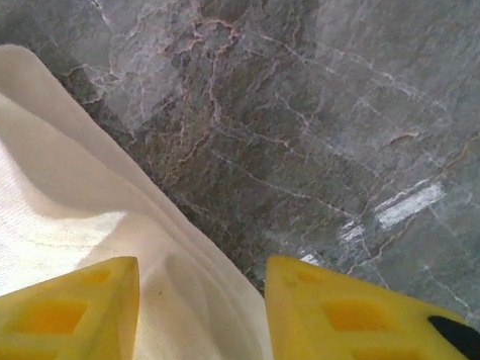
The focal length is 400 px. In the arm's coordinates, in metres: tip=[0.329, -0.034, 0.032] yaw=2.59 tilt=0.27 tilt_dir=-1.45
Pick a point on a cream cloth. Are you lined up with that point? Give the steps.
Cream cloth: pixel (5, 193)
Where the gripper would land: (211, 243)
Offset right in the picture ≈ -0.045 m
Offset up in the picture ≈ 0.019 m
Picture right, in the arm's axes = (cos(yaw), sin(yaw)) = (cos(2.59), sin(2.59)) = (-0.852, 0.524)
Picture up, in the arm's axes = (-sin(yaw), cos(yaw)) = (-0.524, -0.852)
Move = offset right × picture right + offset up × picture up = -0.045 × (-0.852, 0.524) + 0.019 × (-0.524, -0.852) = (0.028, -0.040) m
Goal = tip + move = (0.329, -0.034) + (0.028, -0.040) = (0.357, -0.074) m
Length of the move = √(0.028² + (-0.040)²) = 0.049 m
Lined up (within 0.02 m)? 0.049 ≥ 0.02, so no
